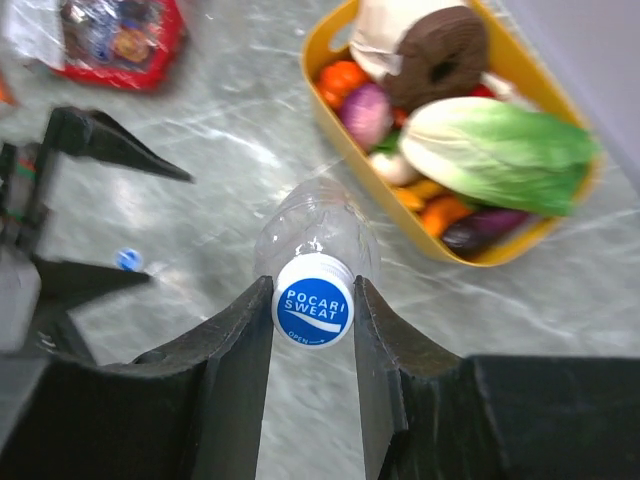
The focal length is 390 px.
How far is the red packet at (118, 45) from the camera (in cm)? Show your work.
True size ≈ 13.8 cm
Opposite edges: (65, 45), (180, 45)
Size in the image = 180 − 65 = 115 px
Depth = focal length × true size / size in the image = 390 × 13.8 / 115 = 46.8 cm
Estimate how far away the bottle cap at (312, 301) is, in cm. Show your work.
True size ≈ 3.3 cm
Opposite edges: (311, 348), (314, 253)
Size in the image = √((314 − 311)² + (348 − 253)²) = 95 px
Depth = focal length × true size / size in the image = 390 × 3.3 / 95 = 13.5 cm
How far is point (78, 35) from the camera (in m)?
0.475
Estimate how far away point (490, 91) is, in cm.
42.9
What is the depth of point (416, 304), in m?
0.493
